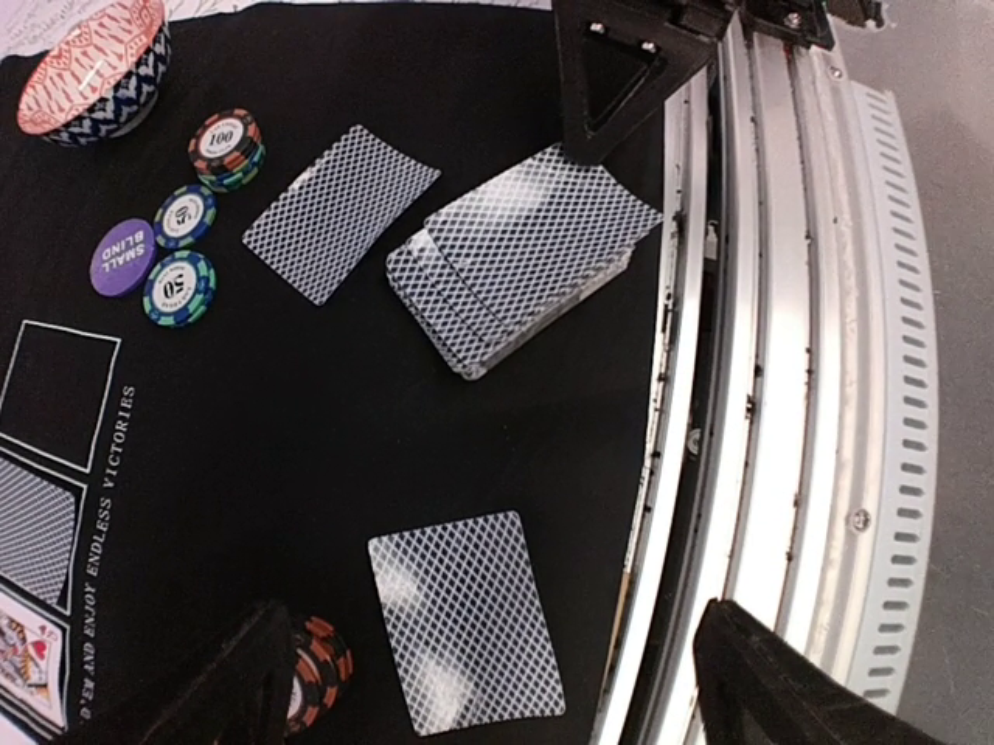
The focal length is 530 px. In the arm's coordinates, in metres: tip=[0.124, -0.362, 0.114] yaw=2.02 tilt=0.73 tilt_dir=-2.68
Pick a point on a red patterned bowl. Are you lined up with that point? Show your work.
Red patterned bowl: pixel (90, 89)
Going straight down, the gripper lands at: (497, 577)
Offset right in the image ≈ -0.282 m
Offset up in the image ≈ 0.280 m
Image right, in the arm's axes = (cos(yaw), sin(yaw)) = (cos(2.02), sin(2.02)) = (-0.434, 0.901)
Image up, in the arm's axes = (-sin(yaw), cos(yaw)) = (-0.901, -0.434)
Move = offset right × image right + offset up × image up = -0.282 × (-0.434, 0.901) + 0.280 × (-0.901, -0.434) = (-0.130, -0.376) m
Target = tip + move = (0.124, -0.362) + (-0.130, -0.376) = (-0.006, -0.738) m
Distance to move = √((-0.130)² + (-0.376)²) = 0.398 m
Lined up (within 0.02 m)? 0.398 ≥ 0.02, so no
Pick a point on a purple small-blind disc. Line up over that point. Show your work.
Purple small-blind disc: pixel (121, 263)
Going straight down, the gripper lands at: (497, 577)
Offset right in the image ≈ -0.202 m
Offset up in the image ≈ 0.142 m
Image right, in the arm's axes = (cos(yaw), sin(yaw)) = (cos(2.02), sin(2.02)) = (-0.434, 0.901)
Image up, in the arm's axes = (-sin(yaw), cos(yaw)) = (-0.901, -0.434)
Move = offset right × image right + offset up × image up = -0.202 × (-0.434, 0.901) + 0.142 × (-0.901, -0.434) = (-0.040, -0.244) m
Target = tip + move = (0.124, -0.362) + (-0.040, -0.244) = (0.084, -0.606) m
Distance to move = √((-0.040)² + (-0.244)²) = 0.247 m
Lined up before moving (within 0.02 m)? 0.247 ≥ 0.02, so no
